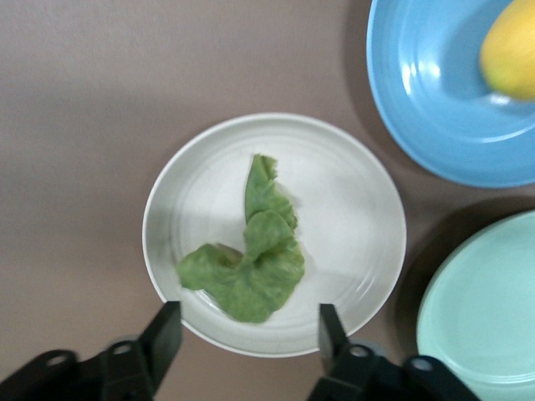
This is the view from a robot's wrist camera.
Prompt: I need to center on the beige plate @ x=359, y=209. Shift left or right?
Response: Right.

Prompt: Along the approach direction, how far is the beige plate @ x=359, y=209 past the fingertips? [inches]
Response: 3.6 in.

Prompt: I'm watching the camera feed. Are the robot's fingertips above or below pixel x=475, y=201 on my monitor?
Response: Below.

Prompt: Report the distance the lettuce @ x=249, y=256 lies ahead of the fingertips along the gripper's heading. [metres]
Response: 0.085 m.

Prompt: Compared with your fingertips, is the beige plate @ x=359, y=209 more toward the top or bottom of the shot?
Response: Top.

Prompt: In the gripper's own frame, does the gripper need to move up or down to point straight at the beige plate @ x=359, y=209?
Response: Up.

